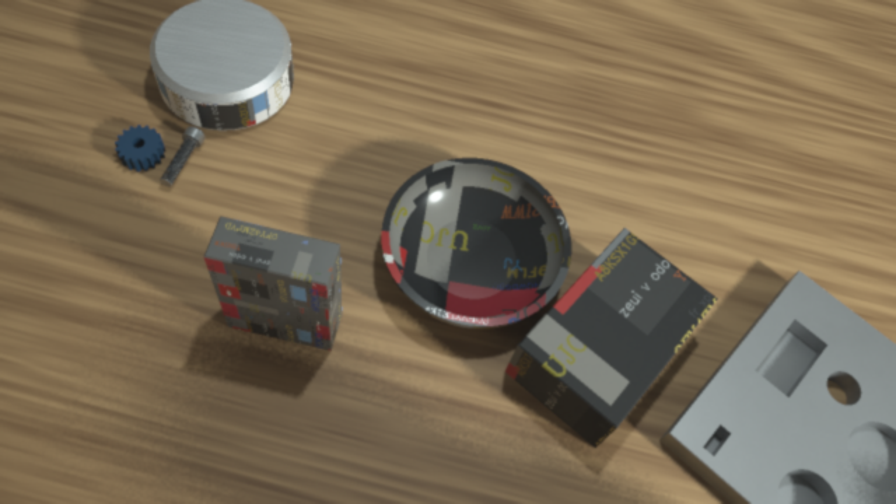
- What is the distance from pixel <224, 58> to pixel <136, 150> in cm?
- 7.7 cm.
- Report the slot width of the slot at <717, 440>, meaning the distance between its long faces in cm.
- 0.7 cm.
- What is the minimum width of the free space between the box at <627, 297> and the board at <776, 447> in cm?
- 2.4 cm.
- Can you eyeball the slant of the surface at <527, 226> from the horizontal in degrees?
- 37°.
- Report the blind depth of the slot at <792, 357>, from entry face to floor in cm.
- 1.2 cm.
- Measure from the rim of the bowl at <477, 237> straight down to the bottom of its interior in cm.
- 2.6 cm.
